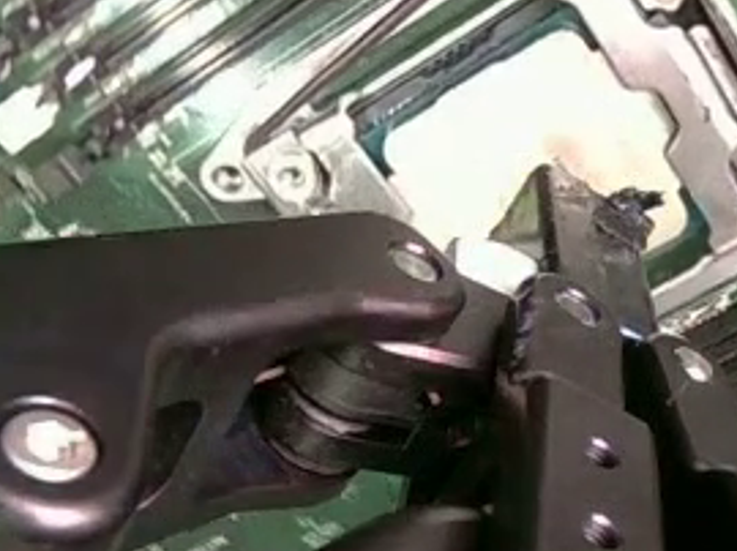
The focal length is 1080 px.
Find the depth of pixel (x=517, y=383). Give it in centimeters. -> Approximately 10.1 cm.
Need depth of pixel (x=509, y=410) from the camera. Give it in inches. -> 3.9 in.
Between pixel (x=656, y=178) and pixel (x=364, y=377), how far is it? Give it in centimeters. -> Approximately 9.2 cm.
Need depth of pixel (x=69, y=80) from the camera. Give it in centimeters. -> That's 18.3 cm.
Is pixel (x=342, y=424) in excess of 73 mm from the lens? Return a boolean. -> true
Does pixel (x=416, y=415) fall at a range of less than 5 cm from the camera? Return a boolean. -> false
